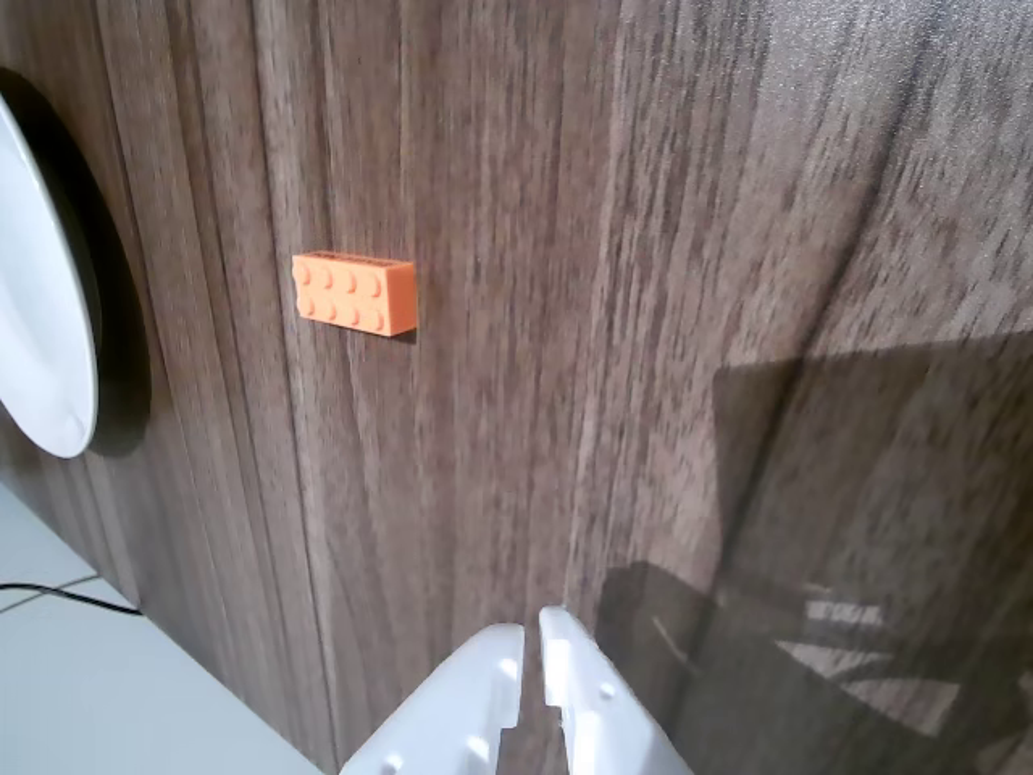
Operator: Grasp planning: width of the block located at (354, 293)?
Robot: 0.7 in.
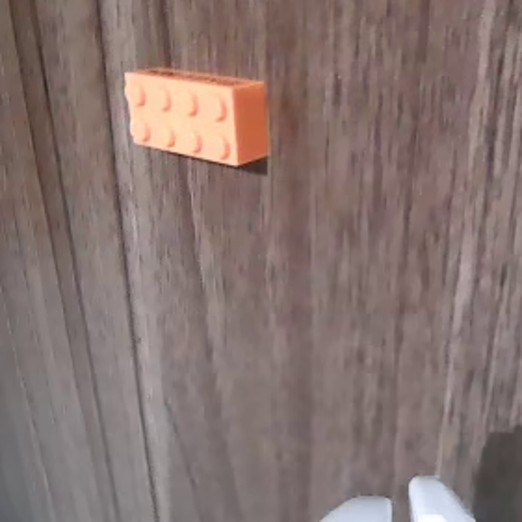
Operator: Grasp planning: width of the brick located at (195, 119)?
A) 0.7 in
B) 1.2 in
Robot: A) 0.7 in
